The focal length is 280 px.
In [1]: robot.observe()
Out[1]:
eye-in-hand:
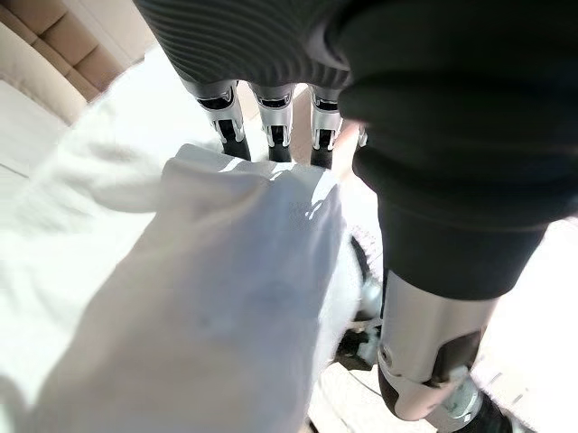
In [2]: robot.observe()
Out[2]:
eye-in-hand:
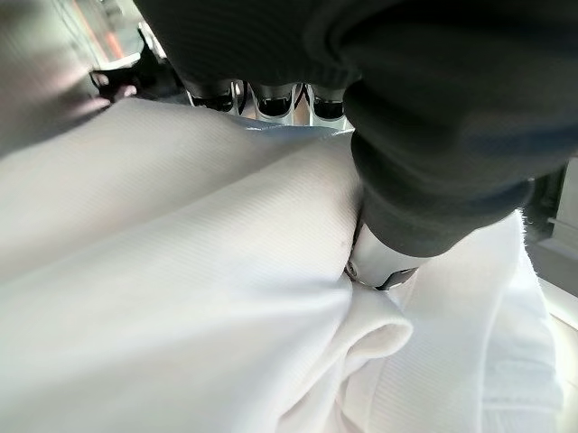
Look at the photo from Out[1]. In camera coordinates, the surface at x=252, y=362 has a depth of 16.0 cm.
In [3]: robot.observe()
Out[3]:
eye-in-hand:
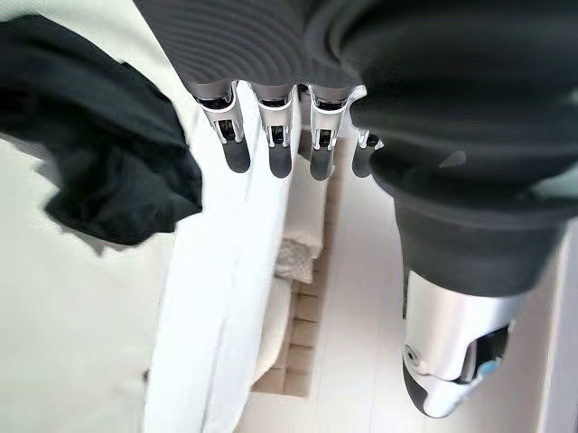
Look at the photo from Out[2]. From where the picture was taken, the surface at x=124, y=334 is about 8.8 cm away.
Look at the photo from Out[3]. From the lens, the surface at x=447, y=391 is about 7.8 cm away.
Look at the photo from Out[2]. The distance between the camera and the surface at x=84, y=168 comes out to 9.2 cm.
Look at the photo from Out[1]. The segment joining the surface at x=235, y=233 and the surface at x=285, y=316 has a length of 5.7 cm.
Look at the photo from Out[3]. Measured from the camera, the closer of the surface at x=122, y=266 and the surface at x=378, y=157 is the surface at x=378, y=157.
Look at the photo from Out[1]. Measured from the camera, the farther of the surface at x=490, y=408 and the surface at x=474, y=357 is the surface at x=490, y=408.
